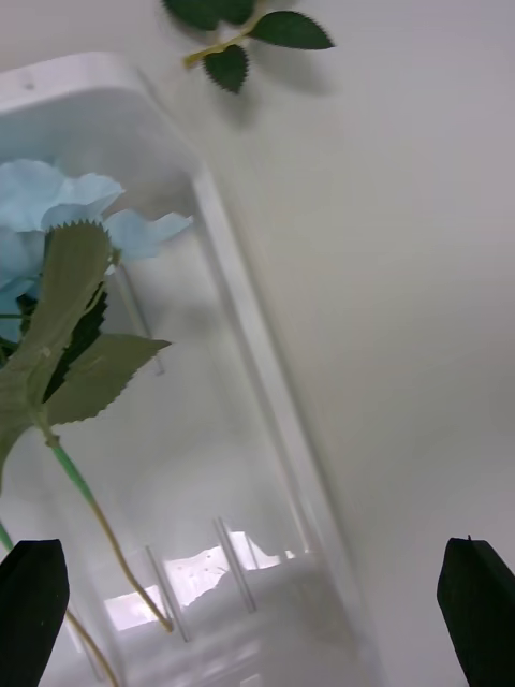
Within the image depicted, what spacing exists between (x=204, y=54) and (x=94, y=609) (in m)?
0.38

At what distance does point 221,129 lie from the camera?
28.3 centimetres

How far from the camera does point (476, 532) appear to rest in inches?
12.74

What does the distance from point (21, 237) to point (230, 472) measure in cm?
19.6

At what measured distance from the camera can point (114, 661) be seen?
0.923 ft

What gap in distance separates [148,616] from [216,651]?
2.12 inches

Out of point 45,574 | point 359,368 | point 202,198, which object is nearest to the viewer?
point 45,574

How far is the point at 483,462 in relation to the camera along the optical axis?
321mm

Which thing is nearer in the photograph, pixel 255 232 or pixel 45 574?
pixel 45 574

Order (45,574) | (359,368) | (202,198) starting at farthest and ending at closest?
(359,368) > (202,198) > (45,574)

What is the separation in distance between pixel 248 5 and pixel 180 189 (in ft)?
0.44

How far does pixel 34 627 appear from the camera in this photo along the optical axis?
84 millimetres

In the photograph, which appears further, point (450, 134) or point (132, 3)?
point (450, 134)

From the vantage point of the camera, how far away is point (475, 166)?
309 millimetres

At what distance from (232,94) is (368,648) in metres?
0.39

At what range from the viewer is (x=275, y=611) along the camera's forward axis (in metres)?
0.29

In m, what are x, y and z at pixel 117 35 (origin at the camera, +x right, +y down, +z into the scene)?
(-0.090, -0.201, 0.272)

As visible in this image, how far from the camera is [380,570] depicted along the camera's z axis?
0.32m

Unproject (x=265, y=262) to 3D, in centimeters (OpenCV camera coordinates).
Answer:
(0.7, -5.6, 29.2)

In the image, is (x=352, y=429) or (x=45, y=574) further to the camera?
(x=352, y=429)

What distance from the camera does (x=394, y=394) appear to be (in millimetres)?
309

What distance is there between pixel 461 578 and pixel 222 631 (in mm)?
247

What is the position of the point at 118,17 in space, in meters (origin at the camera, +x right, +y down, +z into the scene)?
(-0.089, -0.213, 0.271)
